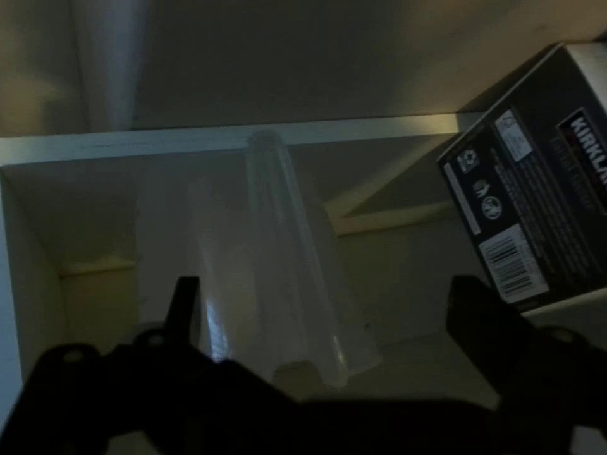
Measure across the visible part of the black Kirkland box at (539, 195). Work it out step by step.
Real size ≈ 12.8 cm
Opposite edges: (539, 60), (539, 306)
Size in the image = 306 − 60 = 246 px
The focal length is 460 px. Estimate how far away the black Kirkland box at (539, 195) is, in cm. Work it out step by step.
Distance from the camera = focal length × real size ÷ size in the image = 460 × 12.8 ÷ 246 = 23.9 cm
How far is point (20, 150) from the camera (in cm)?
20.8
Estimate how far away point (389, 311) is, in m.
0.661
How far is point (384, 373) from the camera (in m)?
0.642
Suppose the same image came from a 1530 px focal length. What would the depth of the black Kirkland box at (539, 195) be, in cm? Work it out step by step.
Distance from the camera = focal length × real size ÷ size in the image = 1530 × 12.8 ÷ 246 = 79.6 cm
